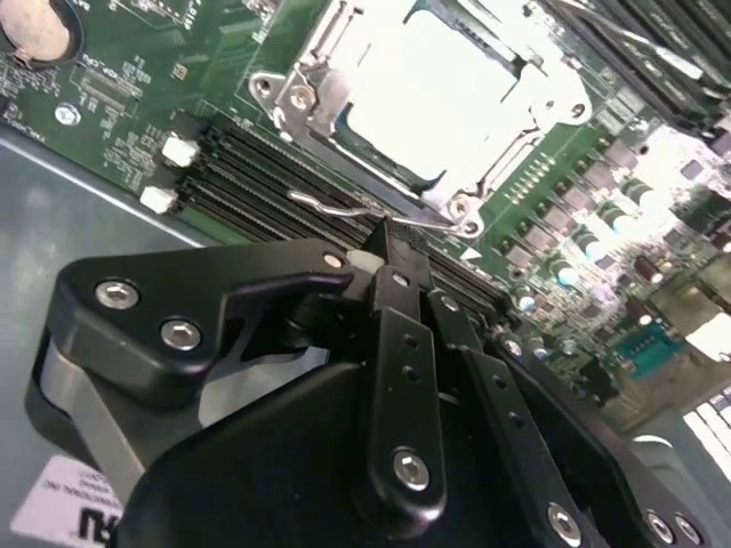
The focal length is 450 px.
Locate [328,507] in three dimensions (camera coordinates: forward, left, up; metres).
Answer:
(0.062, 0.005, -0.032)

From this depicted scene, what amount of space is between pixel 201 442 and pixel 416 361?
43mm

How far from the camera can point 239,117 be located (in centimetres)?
16.0

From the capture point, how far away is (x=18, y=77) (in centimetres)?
15.2

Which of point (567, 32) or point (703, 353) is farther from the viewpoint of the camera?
point (703, 353)

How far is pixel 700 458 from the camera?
17.9cm

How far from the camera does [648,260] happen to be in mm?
190

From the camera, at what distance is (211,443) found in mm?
62

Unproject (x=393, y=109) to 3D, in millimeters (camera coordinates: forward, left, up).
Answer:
(151, -10, 54)

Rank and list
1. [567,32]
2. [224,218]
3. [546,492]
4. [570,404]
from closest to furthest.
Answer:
[546,492] → [570,404] → [567,32] → [224,218]

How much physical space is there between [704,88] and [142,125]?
196mm

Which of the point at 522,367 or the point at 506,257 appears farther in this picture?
the point at 506,257

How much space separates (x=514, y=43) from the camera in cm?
14.5

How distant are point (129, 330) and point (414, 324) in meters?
0.06

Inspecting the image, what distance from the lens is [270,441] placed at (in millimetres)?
67

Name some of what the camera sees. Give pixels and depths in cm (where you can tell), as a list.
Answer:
- thin wire lever [332,210]
- cpu [440,97]: 14.9 cm

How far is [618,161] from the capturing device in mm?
163

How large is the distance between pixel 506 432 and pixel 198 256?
0.07 m
